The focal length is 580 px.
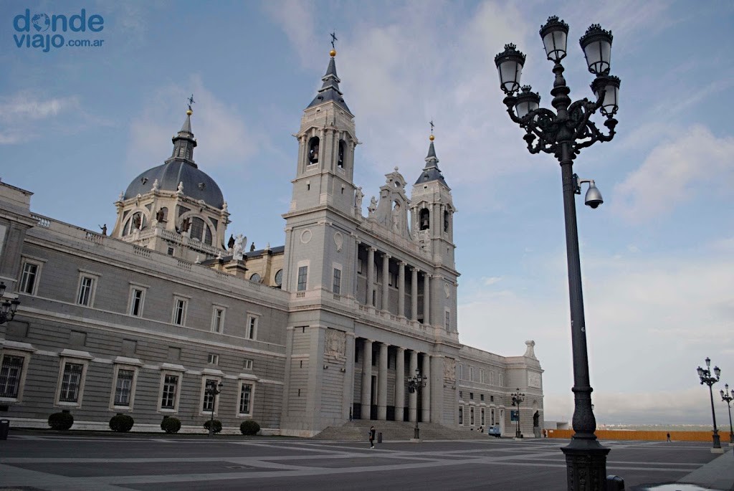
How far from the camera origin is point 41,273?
107 ft

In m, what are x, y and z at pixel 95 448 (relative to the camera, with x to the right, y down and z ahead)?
(-10.07, 7.53, 21.56)

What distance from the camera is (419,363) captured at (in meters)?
64.5

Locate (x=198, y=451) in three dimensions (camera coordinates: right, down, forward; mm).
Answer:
(-6999, 8529, 24094)

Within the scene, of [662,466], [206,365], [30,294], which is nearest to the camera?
[662,466]

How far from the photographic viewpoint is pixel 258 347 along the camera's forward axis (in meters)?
45.9

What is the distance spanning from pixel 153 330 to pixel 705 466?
3192 cm

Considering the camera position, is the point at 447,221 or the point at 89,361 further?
the point at 447,221

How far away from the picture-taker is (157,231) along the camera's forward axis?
247ft

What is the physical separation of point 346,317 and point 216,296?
1227 centimetres

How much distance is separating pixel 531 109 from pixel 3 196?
2797 cm

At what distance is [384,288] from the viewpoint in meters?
59.1

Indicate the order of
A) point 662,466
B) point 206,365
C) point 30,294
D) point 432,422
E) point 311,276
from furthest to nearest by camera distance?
point 432,422, point 311,276, point 206,365, point 30,294, point 662,466

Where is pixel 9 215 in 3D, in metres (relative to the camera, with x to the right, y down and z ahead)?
(-18.09, -1.52, 29.42)

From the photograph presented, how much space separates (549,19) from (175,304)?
33606 millimetres

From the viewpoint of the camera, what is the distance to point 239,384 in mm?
43562

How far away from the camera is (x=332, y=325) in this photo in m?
48.9

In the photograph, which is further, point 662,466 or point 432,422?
point 432,422

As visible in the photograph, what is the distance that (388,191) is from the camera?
63938 mm

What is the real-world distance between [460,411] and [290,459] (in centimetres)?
5878

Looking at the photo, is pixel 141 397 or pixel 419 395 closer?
pixel 141 397

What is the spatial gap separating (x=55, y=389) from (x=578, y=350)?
102ft

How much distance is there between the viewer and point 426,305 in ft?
217
